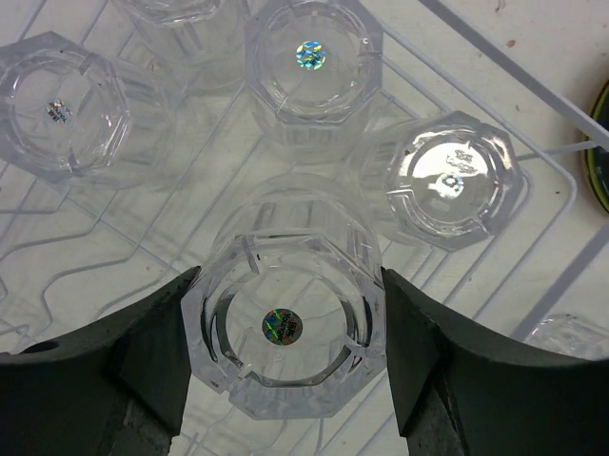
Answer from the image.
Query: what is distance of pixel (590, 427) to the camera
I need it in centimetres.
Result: 4.2
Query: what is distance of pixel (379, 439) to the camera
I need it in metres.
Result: 0.320
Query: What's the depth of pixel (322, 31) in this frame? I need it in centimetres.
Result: 16.4
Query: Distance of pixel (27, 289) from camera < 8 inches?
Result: No
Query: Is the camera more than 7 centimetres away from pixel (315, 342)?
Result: Yes
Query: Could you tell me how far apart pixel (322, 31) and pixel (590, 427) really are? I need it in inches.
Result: 6.6
